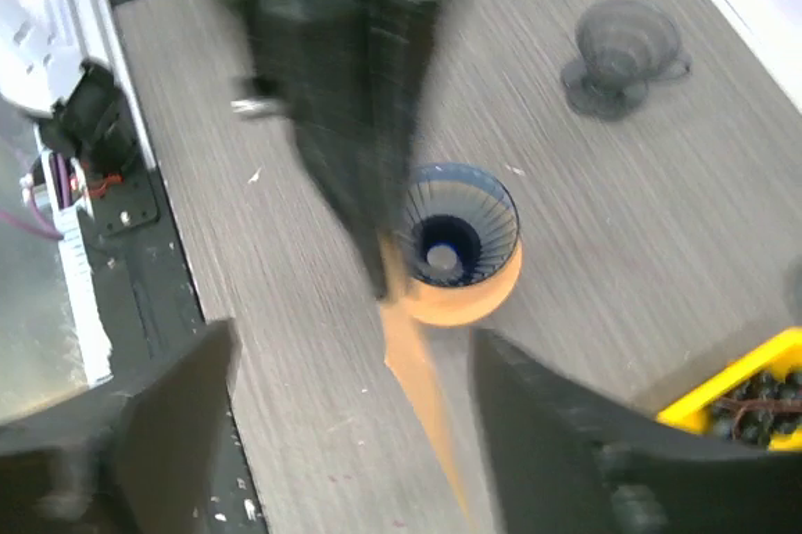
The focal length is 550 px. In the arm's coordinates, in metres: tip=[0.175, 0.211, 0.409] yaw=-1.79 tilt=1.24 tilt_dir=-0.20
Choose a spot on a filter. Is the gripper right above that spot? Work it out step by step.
Filter: at (461, 235)
Where the gripper would land: (375, 438)
Error right in the picture ≈ 0.071 m
Error up in the picture ≈ 0.146 m
Picture right, in the arm's axes = (cos(yaw), sin(yaw)) = (cos(-1.79), sin(-1.79)) = (-0.217, -0.976)
Picture up, in the arm's axes = (-sin(yaw), cos(yaw)) = (0.976, -0.217)
Move = error right × picture right + error up × picture up = 0.071 × (-0.217, -0.976) + 0.146 × (0.976, -0.217) = (0.127, -0.101) m
Target = tip + move = (0.175, 0.211) + (0.127, -0.101) = (0.302, 0.110) m
Length of the move = √(0.127² + (-0.101)²) = 0.162 m
Lined up (within 0.02 m)? 0.162 ≥ 0.02, so no
